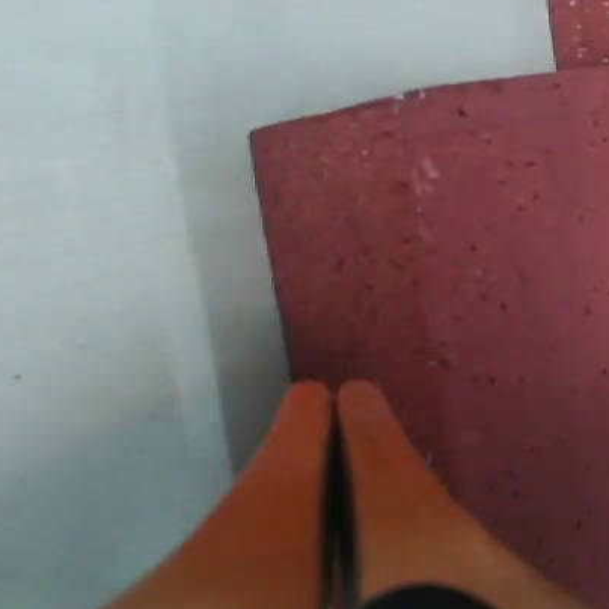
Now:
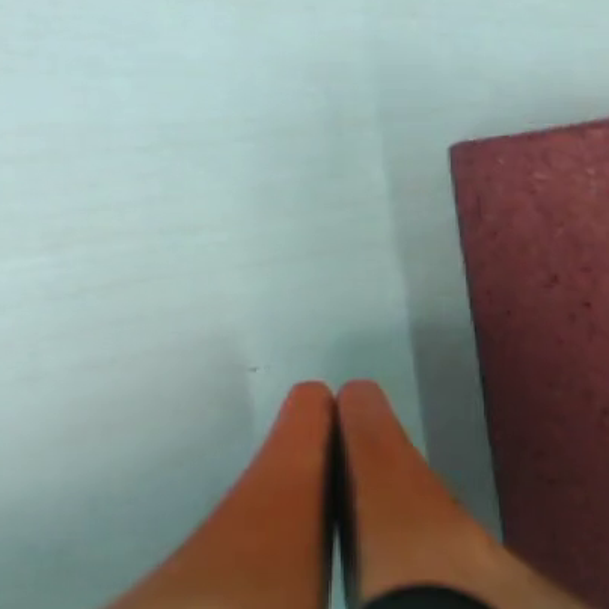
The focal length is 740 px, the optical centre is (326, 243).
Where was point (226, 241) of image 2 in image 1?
out of view
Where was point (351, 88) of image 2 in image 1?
[134, 69]
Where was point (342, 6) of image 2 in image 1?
out of view
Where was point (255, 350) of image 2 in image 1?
[24, 355]
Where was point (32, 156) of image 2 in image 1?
out of view
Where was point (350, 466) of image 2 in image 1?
on the gripper
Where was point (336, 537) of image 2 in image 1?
on the gripper
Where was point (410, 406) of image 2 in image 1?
[213, 405]
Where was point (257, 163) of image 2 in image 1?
[20, 151]
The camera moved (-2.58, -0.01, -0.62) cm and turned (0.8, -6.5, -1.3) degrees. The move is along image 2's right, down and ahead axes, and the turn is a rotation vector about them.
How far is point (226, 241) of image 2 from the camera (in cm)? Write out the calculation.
In image 1: out of view, so can't triangulate
Depth ≈ 14.4 cm
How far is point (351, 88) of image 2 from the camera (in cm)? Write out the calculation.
In image 1: (134, 69)
Lens distortion: small
Corrected for the turn = (134, 69) rotated by (-0.8, 6.5, 1.3) degrees = (226, 80)
Disparity in x = 226 − 351 = -125 px
Pixels from centre = 226 − 326 = -100 px
Depth = (focal length × move right − pixels from centre × move ahead) / disparity = (740 × (-2.58) − (-100) × (-0.62)) / (-125) = (-1909.2 − 62) / (-125) = -1971.2 / (-125) = 15.8 cm
